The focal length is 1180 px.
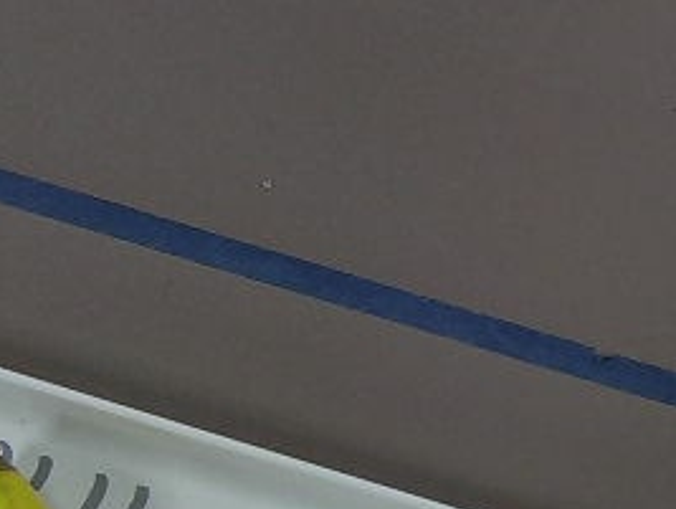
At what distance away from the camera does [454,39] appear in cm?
36.2

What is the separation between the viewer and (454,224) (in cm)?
34.8

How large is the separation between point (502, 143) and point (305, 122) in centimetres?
5.9

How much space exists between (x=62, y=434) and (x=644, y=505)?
0.17m

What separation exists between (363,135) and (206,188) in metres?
0.05

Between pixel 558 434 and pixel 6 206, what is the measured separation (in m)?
0.17

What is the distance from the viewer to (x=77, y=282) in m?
0.35

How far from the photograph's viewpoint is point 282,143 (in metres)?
0.36

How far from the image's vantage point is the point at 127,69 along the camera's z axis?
1.197 ft

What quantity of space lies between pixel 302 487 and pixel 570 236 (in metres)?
0.11

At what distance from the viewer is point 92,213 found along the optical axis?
13.96 inches

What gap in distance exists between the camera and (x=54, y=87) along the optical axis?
1.197 feet

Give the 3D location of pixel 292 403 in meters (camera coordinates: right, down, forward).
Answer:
(-0.013, 0.043, 0.337)

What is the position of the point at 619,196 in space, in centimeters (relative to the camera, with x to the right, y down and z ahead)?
(8.3, -1.7, 34.7)

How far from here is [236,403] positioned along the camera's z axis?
1.109 feet

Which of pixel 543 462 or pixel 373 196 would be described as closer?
pixel 543 462

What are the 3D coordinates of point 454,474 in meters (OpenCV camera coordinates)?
(0.033, 0.062, 0.329)

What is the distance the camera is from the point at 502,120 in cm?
35.5

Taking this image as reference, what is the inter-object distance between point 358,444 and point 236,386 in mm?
39

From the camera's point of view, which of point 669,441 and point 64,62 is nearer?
point 669,441
